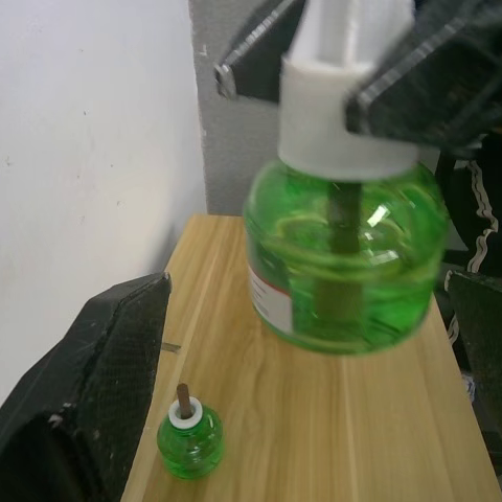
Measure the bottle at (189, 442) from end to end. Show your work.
Actual size ~ 4.7 cm
Opposite edges: (175, 474), (206, 407)
Size in the image = sqrt((206 - 175)**2 + (474 - 407)**2) = 74 px
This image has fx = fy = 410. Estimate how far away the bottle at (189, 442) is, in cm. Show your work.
Distance from the camera = focal length * actual size / size in the image = 410 * 4.7 / 74 = 26.0 cm
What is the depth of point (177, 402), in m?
0.284
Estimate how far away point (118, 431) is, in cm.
6.9
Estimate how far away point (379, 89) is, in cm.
6.9
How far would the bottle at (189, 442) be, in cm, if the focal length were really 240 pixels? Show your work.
Distance from the camera = focal length * actual size / size in the image = 240 * 4.7 / 74 = 15.2 cm
